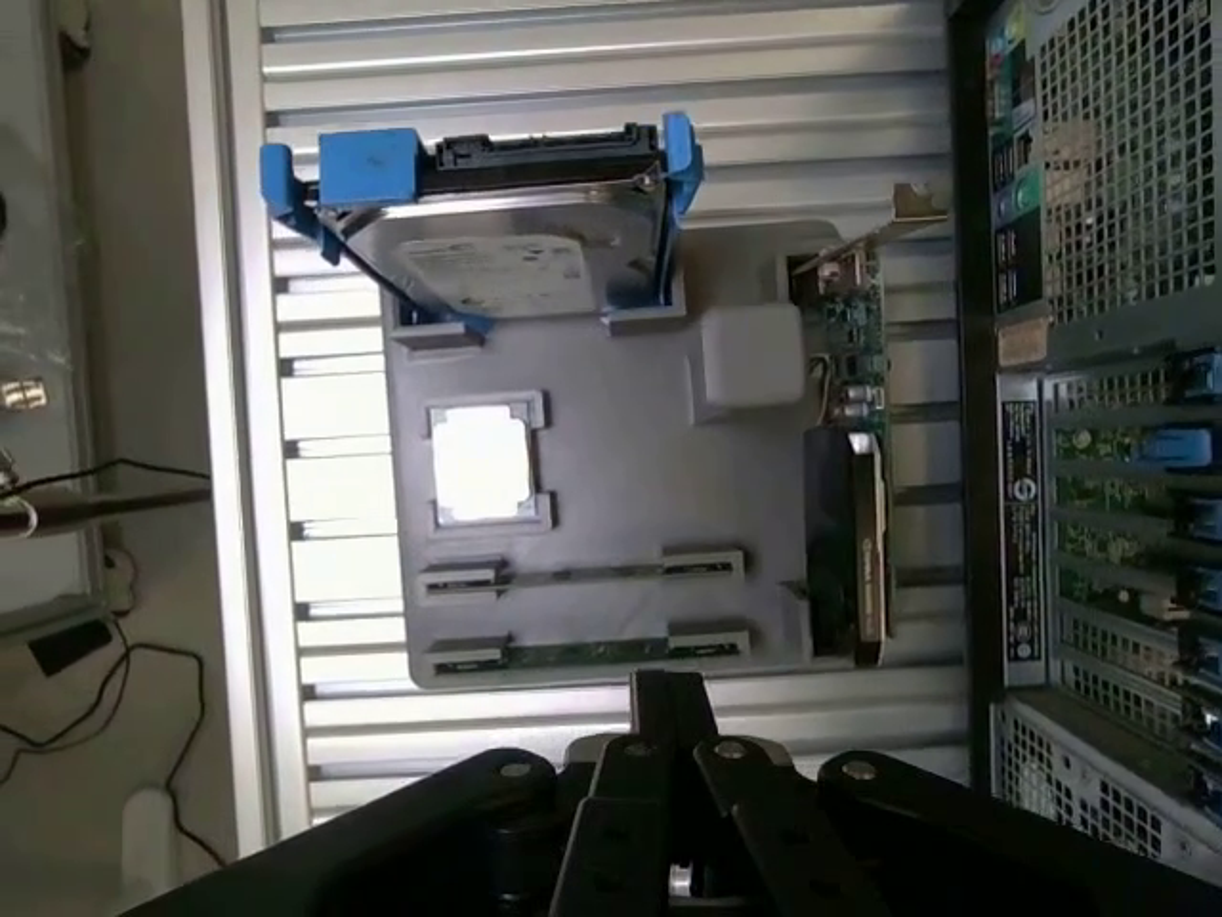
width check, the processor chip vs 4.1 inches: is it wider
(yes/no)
No.

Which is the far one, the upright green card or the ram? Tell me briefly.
The ram, by depth.

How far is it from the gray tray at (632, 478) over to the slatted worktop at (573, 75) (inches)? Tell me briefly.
Looks like 7.7 inches.

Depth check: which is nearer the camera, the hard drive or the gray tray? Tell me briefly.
The hard drive, by the look of it.

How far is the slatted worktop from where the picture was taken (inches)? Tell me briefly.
The camera is 14.2 inches from the slatted worktop.

